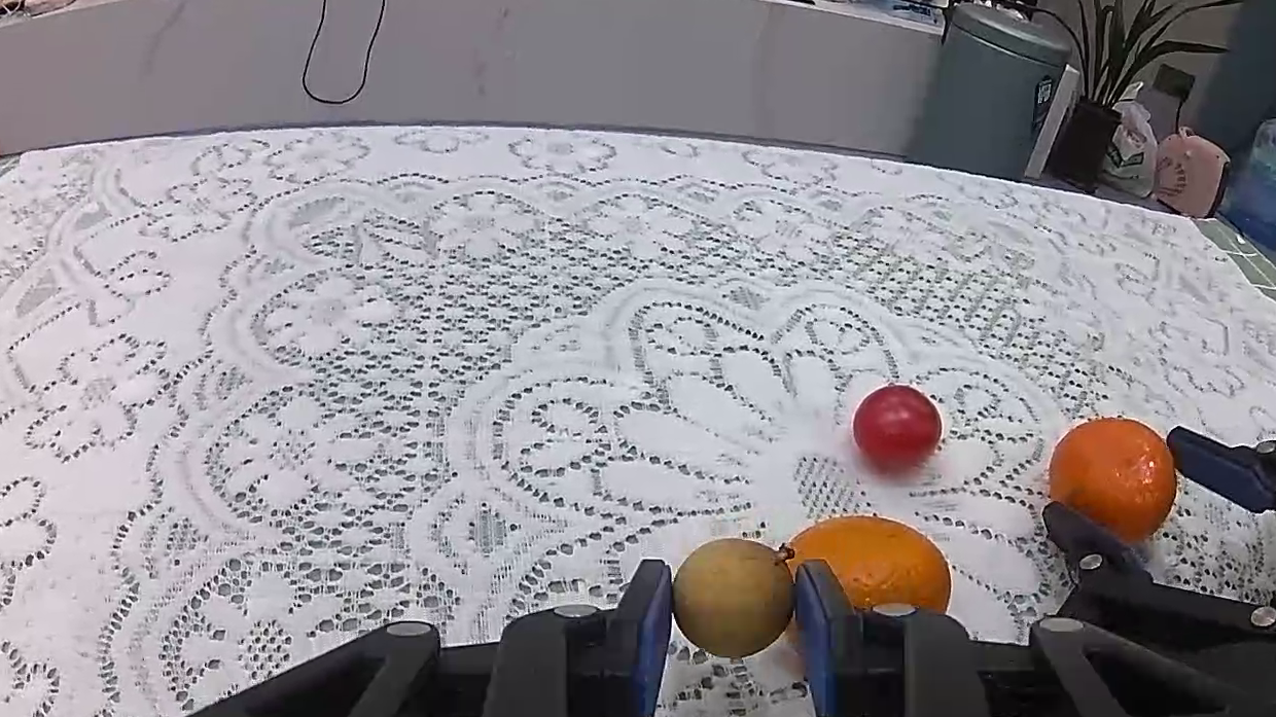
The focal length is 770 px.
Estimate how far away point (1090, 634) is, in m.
0.09
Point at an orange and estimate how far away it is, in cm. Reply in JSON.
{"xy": [888, 575], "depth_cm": 18.7}
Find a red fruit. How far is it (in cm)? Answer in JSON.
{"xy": [898, 426], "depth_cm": 25.3}
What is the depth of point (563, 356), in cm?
27.9
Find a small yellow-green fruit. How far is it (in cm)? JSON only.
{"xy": [734, 596], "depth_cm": 14.2}
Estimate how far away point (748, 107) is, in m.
1.50
